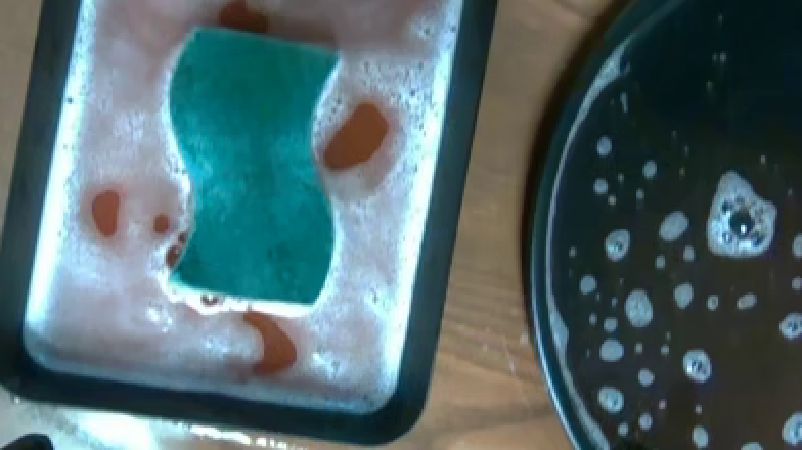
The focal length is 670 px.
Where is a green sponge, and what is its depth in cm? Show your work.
Position in the image: (258, 166)
Endpoints: (251, 301), (254, 33)
Size in the image = √((254 − 251)² + (301 − 33)²) = 268 px
Physical size ≈ 11.6 cm
Depth = focal length × physical size / size in the image = 670 × 11.6 / 268 = 29.0 cm
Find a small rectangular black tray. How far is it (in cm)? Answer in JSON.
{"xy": [39, 279], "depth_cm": 29.3}
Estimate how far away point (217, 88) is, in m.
0.283
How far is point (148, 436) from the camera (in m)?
0.311
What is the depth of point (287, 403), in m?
0.311
